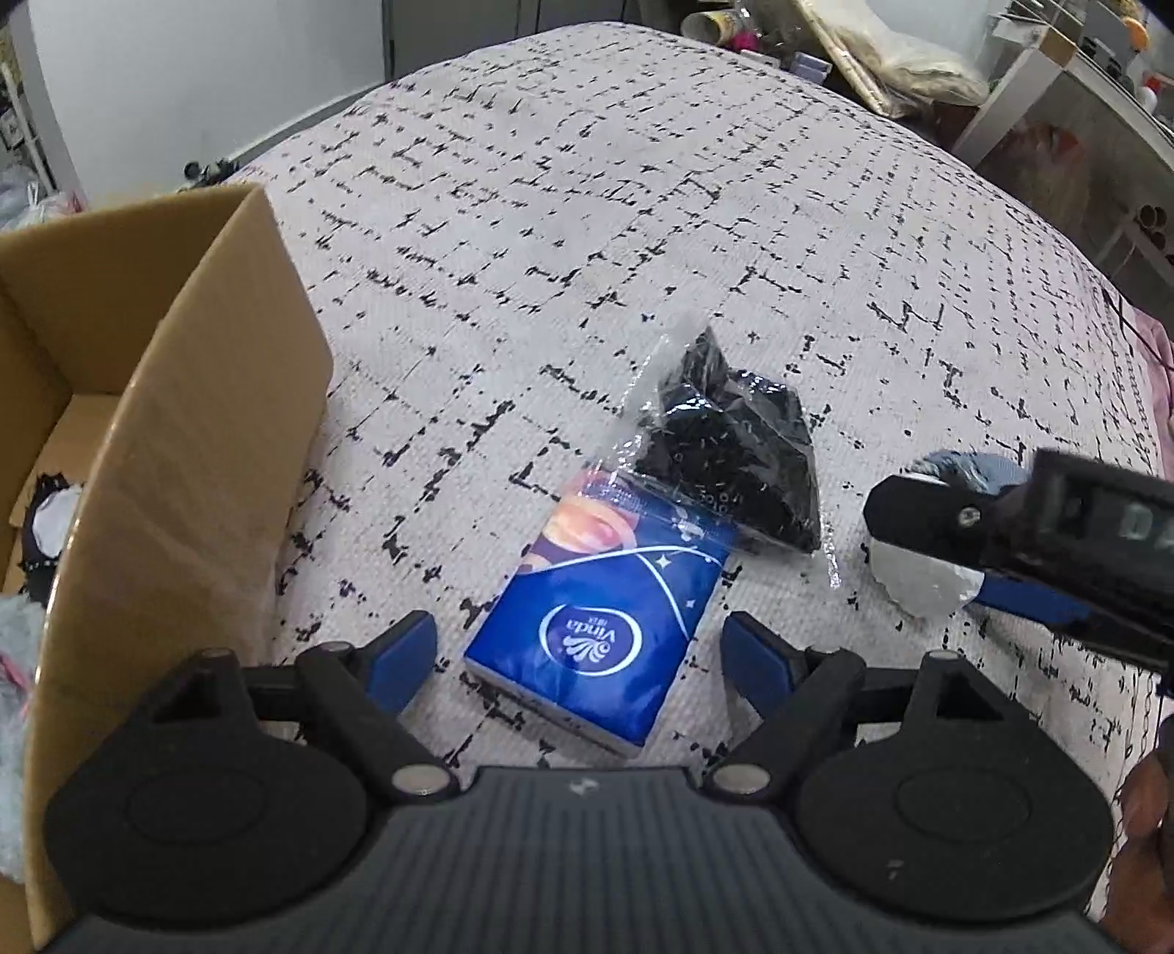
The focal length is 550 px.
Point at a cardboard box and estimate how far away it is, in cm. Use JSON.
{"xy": [165, 356], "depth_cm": 8.0}
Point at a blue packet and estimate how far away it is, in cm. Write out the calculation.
Pixel: (596, 617)
Edges: (520, 566), (687, 643)
Span in pixels = √((687 − 520)² + (643 − 566)²) = 184 px
Physical span ≈ 4.7 cm
Depth = focal length × physical span / span in pixels = 550 × 4.7 / 184 = 14.0 cm
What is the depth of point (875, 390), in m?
0.20
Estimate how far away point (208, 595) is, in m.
0.10
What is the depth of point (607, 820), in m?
0.05
